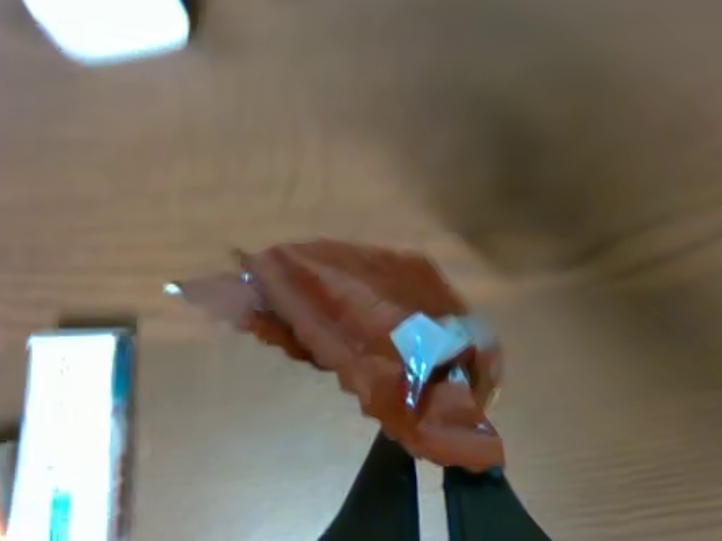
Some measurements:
How far are point 366,112 and point 625,125 from each other? Answer in m.
=> I'd say 0.175 m.
the depth at point 234,332? Answer in m.
=> 0.342 m.
Does the camera see point 384,471 from a shorter distance than point 314,489? Yes or no?
=> Yes
Camera-to-point 693,65 range? Answer in m.
=> Maybe 0.337 m.
How far does the camera sit from point 625,125? Answer in m.
=> Roughly 0.336 m from the viewpoint.
Tell me the distance between point 234,332 and point 314,489. Answer in m.
=> Best guess: 0.108 m.
